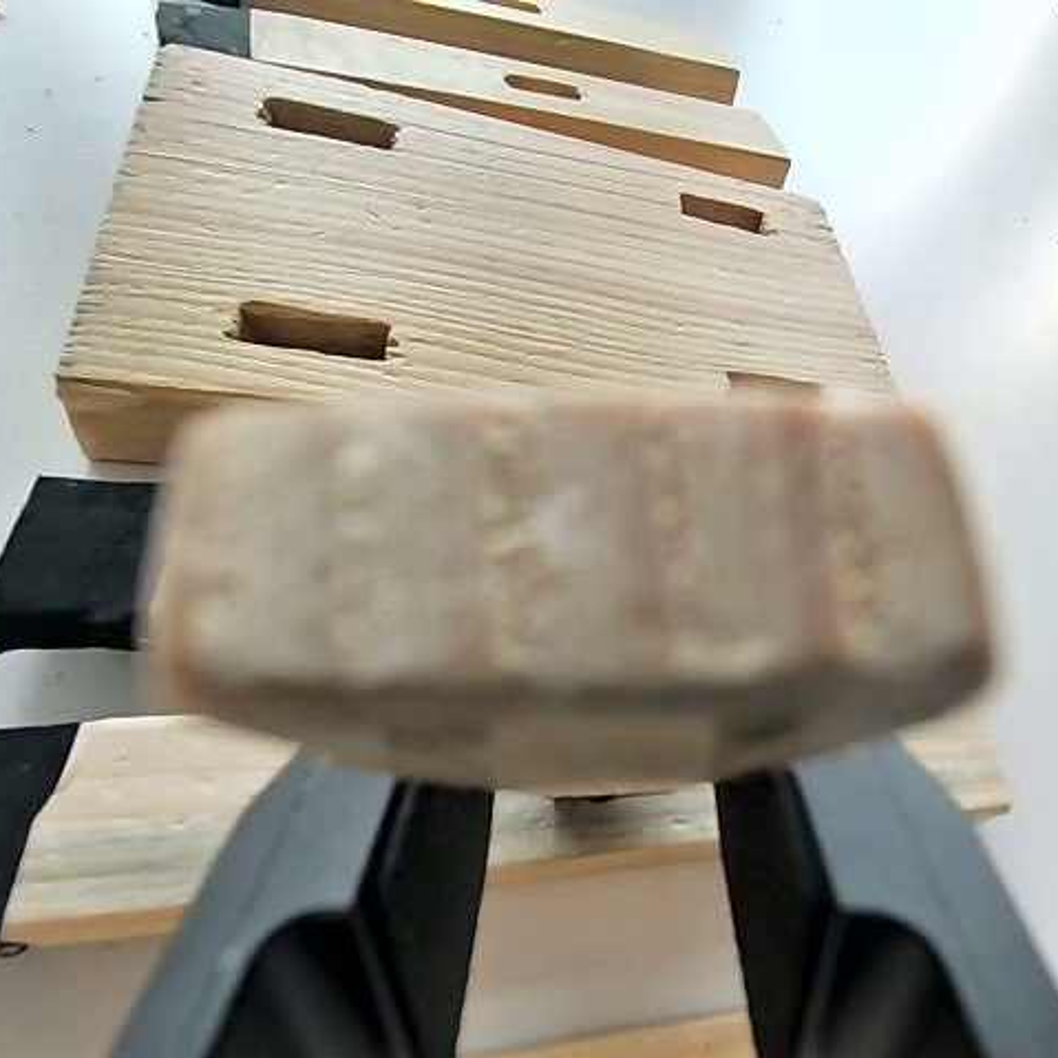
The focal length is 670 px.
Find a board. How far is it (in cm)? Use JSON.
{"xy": [316, 237], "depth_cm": 17.9}
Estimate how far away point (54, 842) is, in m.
0.109
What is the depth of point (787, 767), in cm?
6.5
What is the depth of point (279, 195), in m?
0.182
